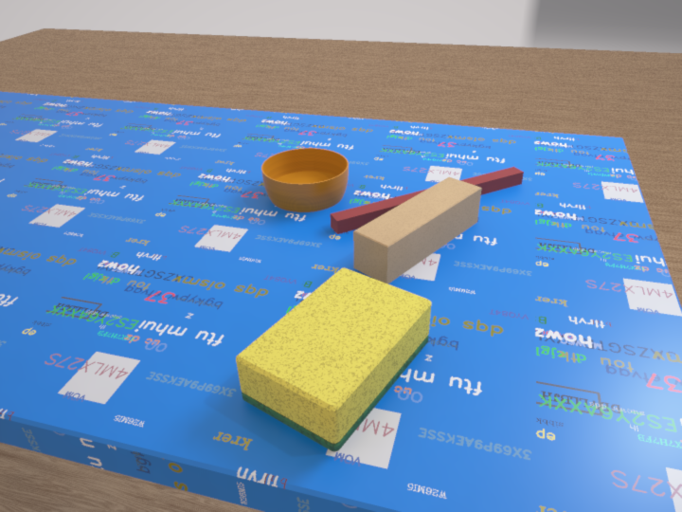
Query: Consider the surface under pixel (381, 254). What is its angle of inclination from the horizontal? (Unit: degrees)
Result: 90
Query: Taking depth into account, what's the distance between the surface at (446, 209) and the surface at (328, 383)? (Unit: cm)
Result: 21.0
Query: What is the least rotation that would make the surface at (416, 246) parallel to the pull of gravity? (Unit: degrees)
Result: 0
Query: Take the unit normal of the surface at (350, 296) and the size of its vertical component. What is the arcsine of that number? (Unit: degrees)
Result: 90
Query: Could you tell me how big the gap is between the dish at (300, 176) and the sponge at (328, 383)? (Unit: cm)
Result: 14.0
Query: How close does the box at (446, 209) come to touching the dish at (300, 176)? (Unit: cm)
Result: 8.1
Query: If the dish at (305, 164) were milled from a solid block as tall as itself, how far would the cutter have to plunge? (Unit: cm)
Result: 2.4
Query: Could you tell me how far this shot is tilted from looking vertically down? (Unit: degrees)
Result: 57
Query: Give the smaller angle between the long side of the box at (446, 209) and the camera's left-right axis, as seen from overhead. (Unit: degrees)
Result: 46
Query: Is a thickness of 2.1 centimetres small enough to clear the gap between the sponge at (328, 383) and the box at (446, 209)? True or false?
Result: true
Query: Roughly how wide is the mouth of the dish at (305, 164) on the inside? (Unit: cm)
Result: 8.2
